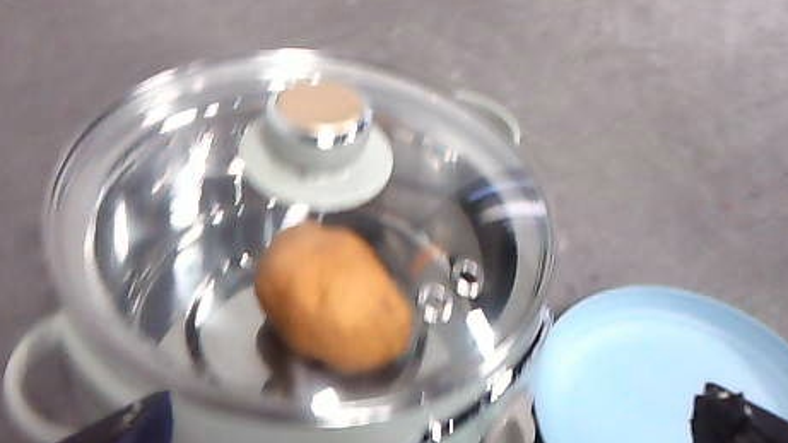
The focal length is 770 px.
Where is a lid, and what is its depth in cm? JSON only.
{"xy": [216, 156], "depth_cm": 42.9}
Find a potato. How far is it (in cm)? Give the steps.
Location: (330, 298)
Endpoints: (285, 231), (376, 368)
Size in the image = sqrt((376 - 285)**2 + (368 - 231)**2) = 164 px
True size ~ 8.9 cm
Depth = focal length * true size / size in the image = 770 * 8.9 / 164 = 41.8 cm
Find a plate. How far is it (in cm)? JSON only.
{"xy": [626, 358], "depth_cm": 51.2}
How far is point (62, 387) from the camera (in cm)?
44.4
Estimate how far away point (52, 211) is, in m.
0.35
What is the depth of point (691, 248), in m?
0.60
